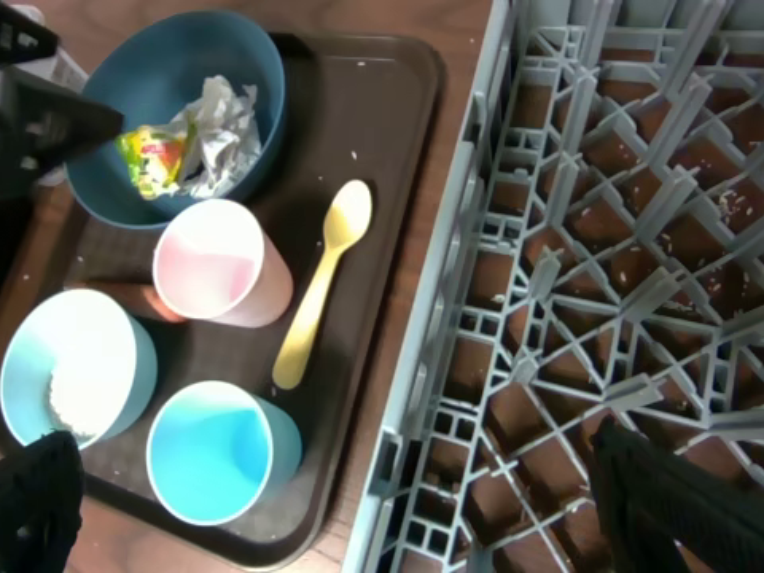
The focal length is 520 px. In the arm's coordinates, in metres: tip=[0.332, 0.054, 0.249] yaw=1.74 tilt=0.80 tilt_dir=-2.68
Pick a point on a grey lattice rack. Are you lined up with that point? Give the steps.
Grey lattice rack: at (650, 239)
Spot straight below the gripper: (441, 464)
Offset right in the picture: about 0.135 m
Offset up in the picture: about 0.130 m
Picture right, in the arm's axes = (cos(yaw), sin(yaw)) = (cos(1.74), sin(1.74)) = (-0.168, 0.986)
Picture up, in the arm's axes = (-sin(yaw), cos(yaw)) = (-0.986, -0.168)
Move = offset right * picture right + offset up * picture up = 0.135 * (-0.168, 0.986) + 0.130 * (-0.986, -0.168) = (-0.151, 0.111) m
Target = tip + move = (0.332, 0.054) + (-0.151, 0.111) = (0.181, 0.165) m
Distance to move = sqrt((-0.151)^2 + 0.111^2) = 0.187 m
Lined up (within 0.02 m)? 0.187 >= 0.02, so no
